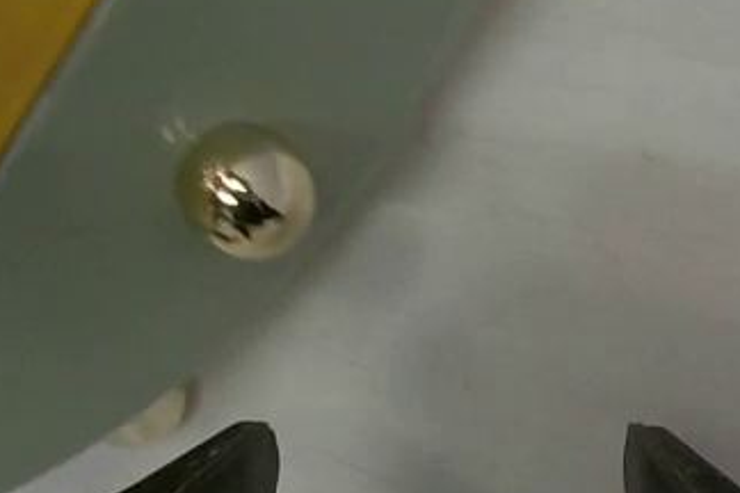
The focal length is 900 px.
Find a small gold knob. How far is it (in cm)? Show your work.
Pixel: (250, 199)
Endpoints: (203, 137), (292, 248)
Size in pixels = √((292 − 203)² + (248 − 137)²) = 142 px
Actual size ≈ 2.2 cm
Depth = focal length × actual size / size in pixels = 900 × 2.2 / 142 = 13.9 cm
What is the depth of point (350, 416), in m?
0.208
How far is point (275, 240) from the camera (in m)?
0.145
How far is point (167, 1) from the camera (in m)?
0.120
